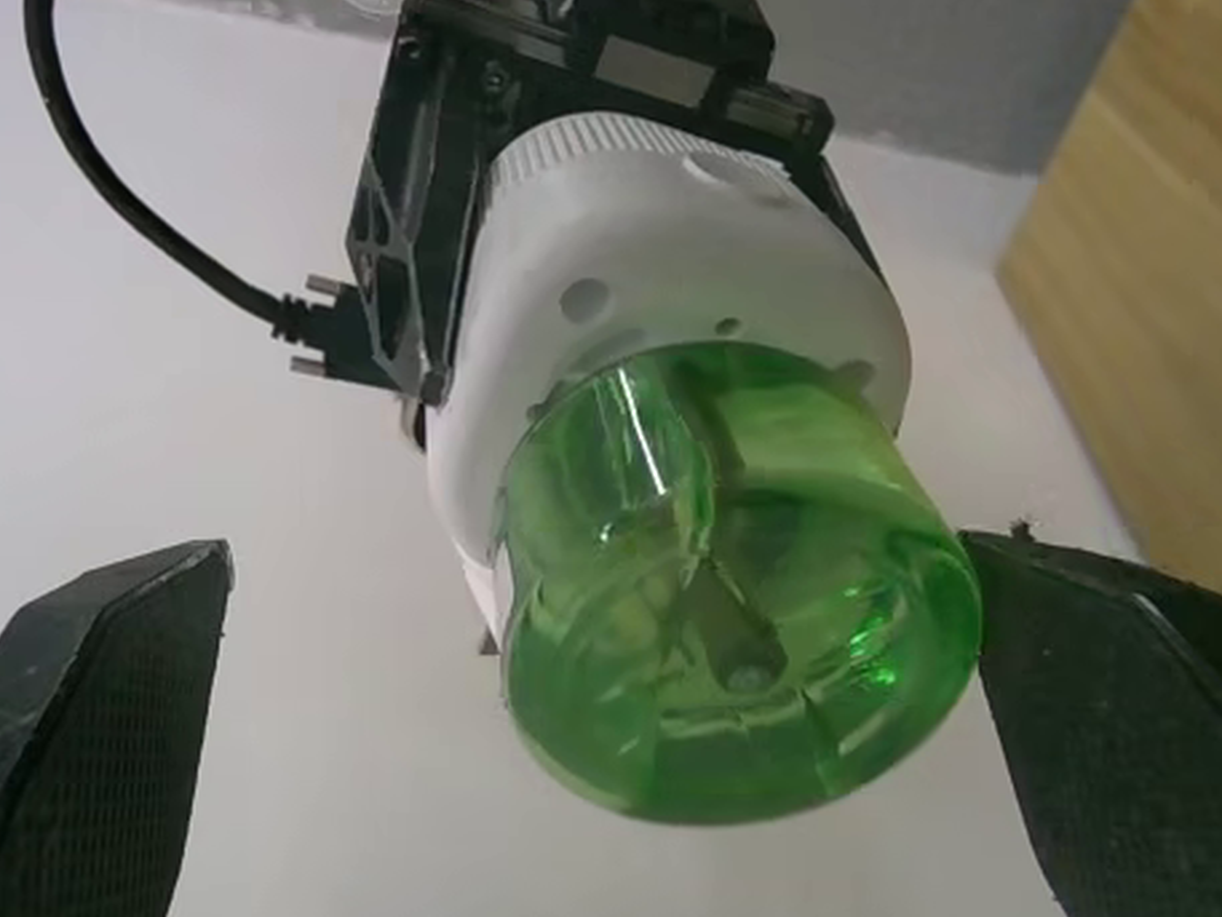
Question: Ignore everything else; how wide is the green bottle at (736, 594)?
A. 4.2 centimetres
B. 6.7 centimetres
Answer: A.

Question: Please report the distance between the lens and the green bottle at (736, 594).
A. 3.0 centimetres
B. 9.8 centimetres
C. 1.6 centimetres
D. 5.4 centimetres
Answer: B.

